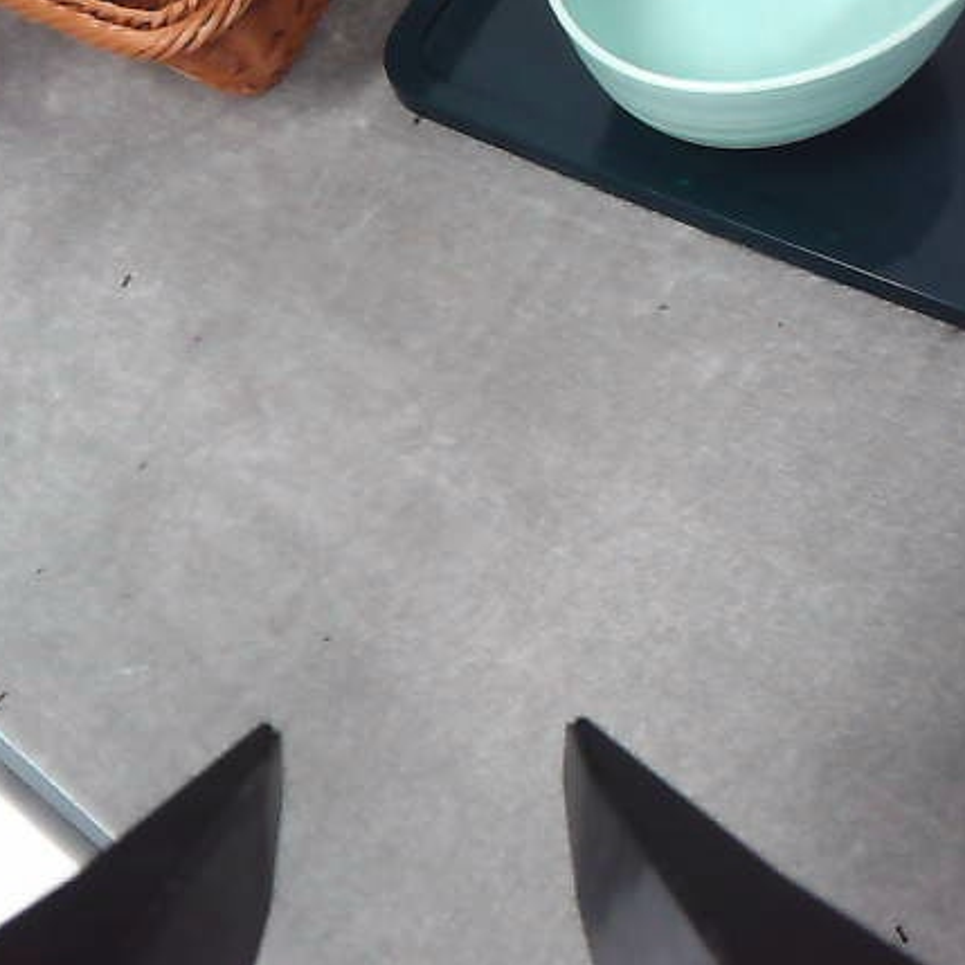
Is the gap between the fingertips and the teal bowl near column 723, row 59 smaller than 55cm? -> Yes
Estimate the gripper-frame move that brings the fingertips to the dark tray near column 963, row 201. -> Right by 15.3cm / up by 5.0cm / forward by 19.4cm
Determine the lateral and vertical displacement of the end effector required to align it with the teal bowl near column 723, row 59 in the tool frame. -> Right by 9.6cm / up by 8.9cm
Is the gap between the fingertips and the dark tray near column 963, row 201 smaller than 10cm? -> No
